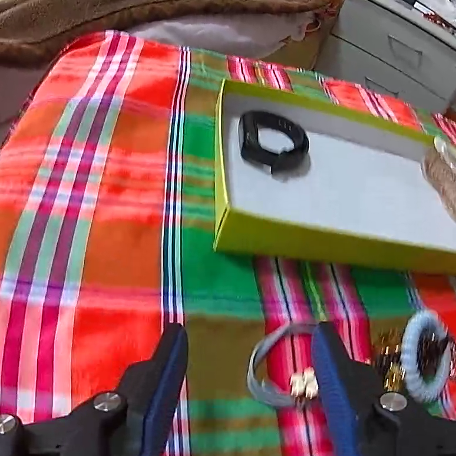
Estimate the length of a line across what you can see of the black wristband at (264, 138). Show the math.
Actual size ≈ 5.2 cm
Endpoints: (240, 127), (304, 157)
Size in pixels = √((304 − 240)² + (157 − 127)²) = 71 px
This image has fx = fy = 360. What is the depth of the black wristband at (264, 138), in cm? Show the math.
Distance from the camera = focal length × actual size / size in pixels = 360 × 5.2 / 71 = 26.4 cm
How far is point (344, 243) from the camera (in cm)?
20.4
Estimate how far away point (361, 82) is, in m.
0.908
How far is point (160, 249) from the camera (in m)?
0.194
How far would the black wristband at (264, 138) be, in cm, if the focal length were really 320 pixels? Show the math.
Distance from the camera = focal length × actual size / size in pixels = 320 × 5.2 / 71 = 23.4 cm
